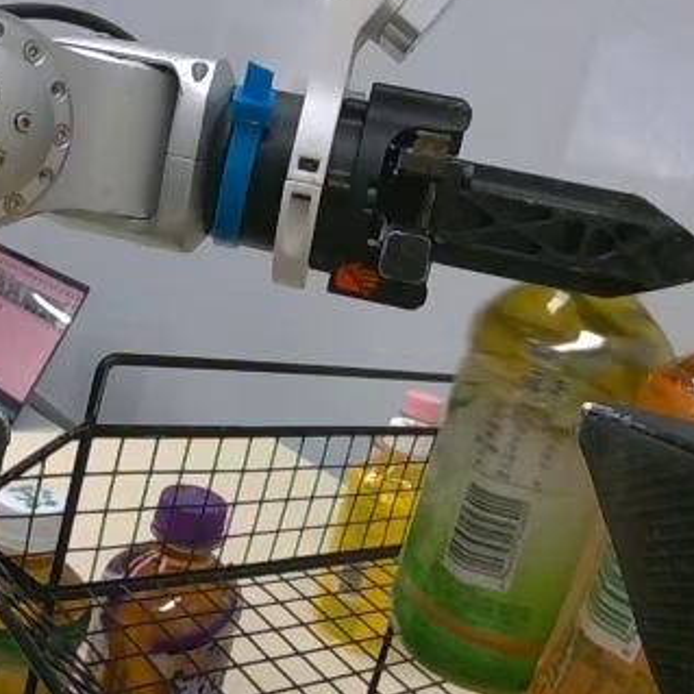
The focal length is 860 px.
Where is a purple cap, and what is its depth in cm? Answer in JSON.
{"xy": [192, 512], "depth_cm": 34.8}
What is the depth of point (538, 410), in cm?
23.2
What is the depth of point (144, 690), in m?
0.335
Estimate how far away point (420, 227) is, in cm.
22.3
